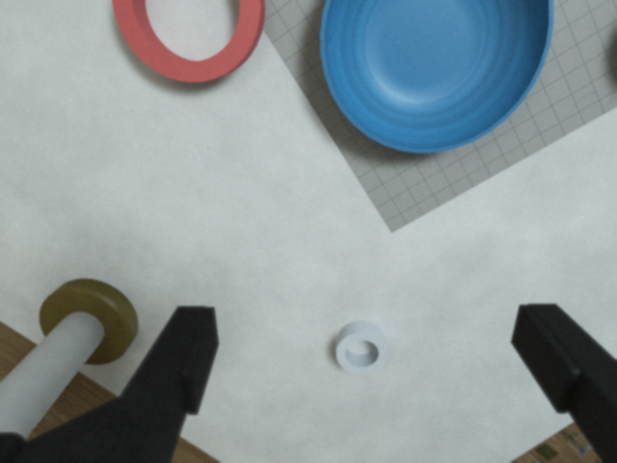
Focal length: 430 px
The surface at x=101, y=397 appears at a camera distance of 50.6 centimeters.
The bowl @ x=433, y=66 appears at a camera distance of 32.2 centimeters.
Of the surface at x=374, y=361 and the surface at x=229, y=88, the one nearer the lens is the surface at x=229, y=88.
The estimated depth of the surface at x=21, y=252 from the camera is 40.5 centimeters.
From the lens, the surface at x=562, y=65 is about 32.2 centimeters away.
